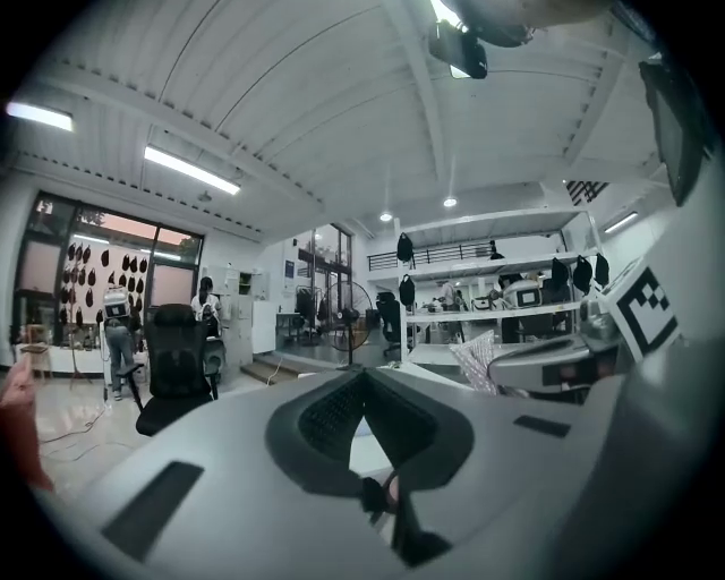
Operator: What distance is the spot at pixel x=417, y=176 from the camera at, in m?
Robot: 2.051
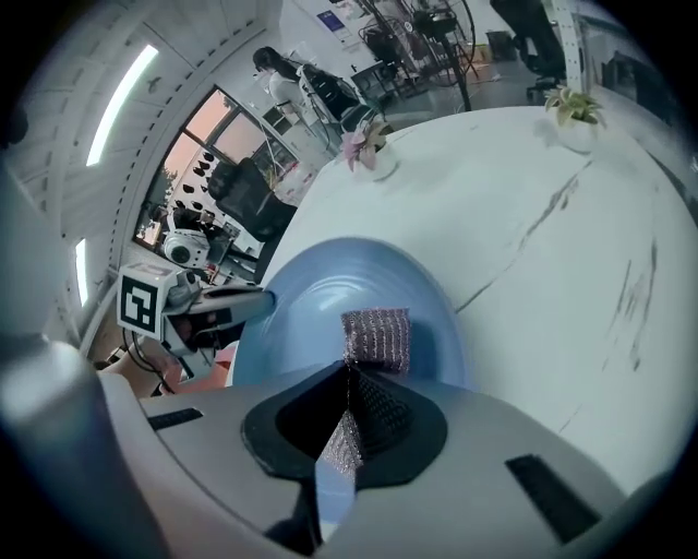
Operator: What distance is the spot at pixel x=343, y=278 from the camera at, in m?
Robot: 0.175
